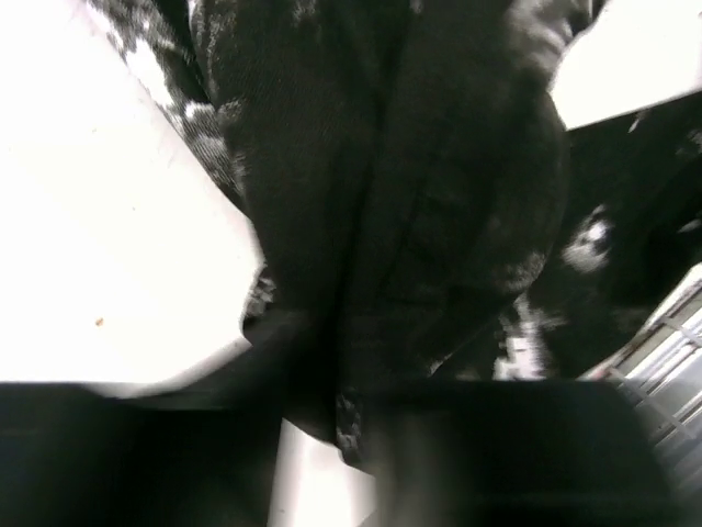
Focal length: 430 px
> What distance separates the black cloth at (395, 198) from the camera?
Roughly 176 millimeters
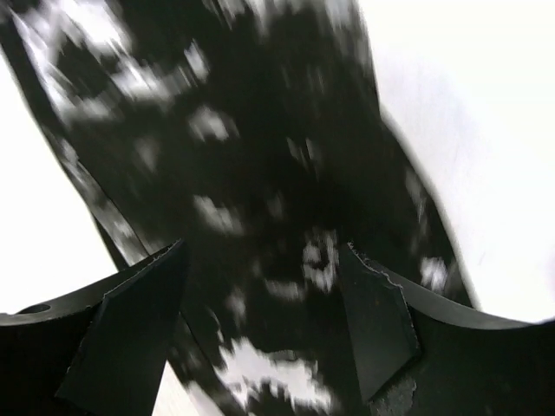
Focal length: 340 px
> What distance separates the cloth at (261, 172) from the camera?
Roughly 223 millimeters
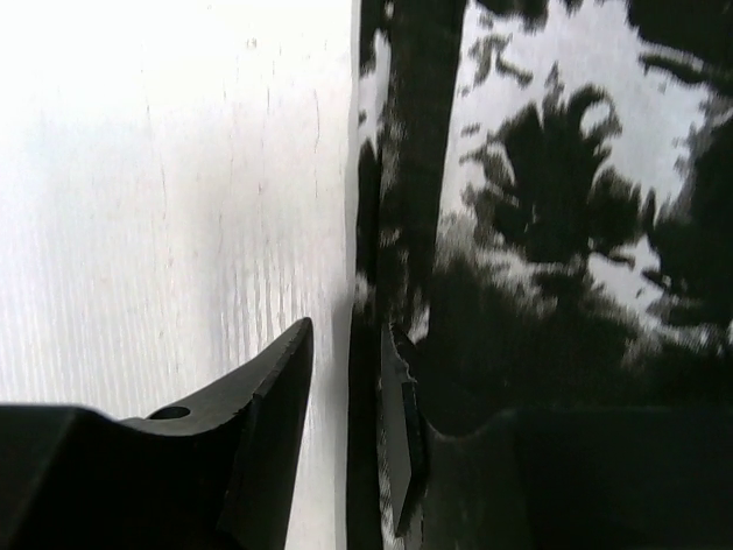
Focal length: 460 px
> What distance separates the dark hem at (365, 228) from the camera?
Roughly 164 millimeters
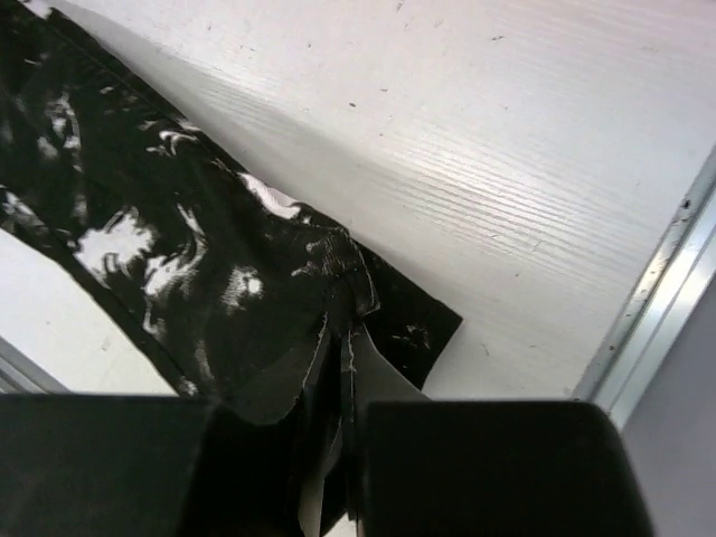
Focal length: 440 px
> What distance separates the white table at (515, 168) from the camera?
Roughly 249 millimeters
